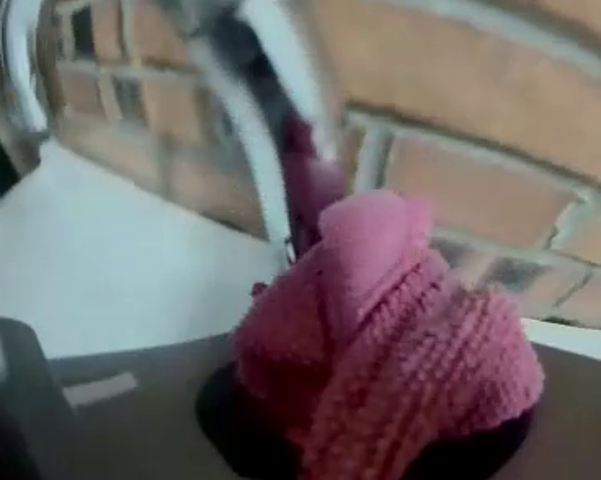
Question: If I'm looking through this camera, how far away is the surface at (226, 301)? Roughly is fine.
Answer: ~8 inches

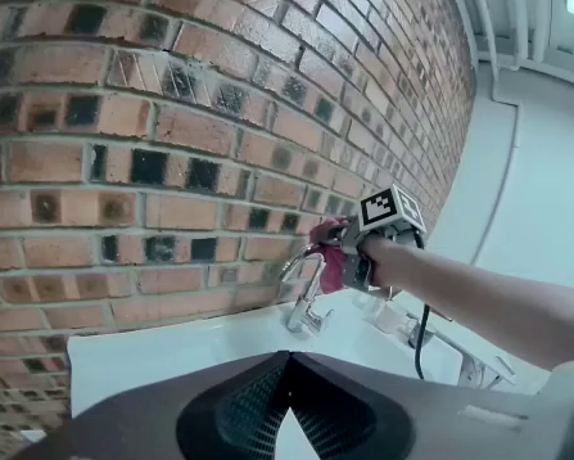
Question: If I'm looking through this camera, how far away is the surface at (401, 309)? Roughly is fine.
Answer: ~23 inches

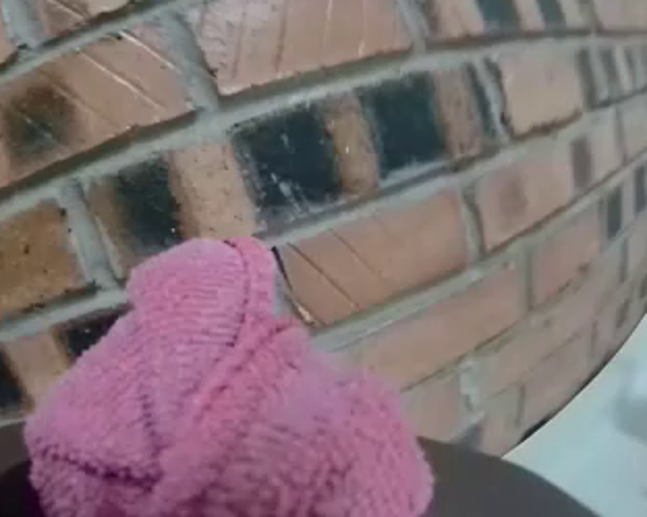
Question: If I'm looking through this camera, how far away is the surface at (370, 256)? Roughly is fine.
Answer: ~7 inches

